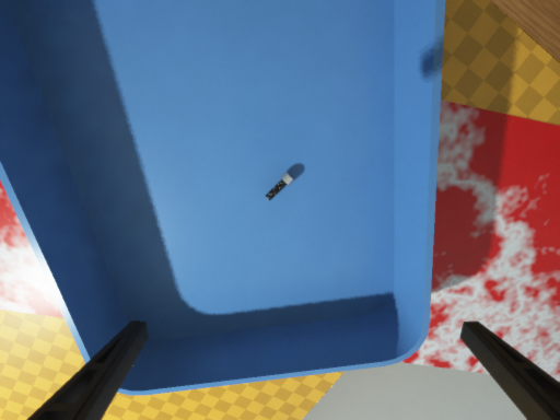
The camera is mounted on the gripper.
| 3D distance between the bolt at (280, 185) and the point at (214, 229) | 64 millimeters |
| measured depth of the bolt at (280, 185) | 219 millimeters |
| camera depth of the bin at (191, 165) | 219 millimeters |
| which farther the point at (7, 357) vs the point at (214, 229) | the point at (7, 357) |
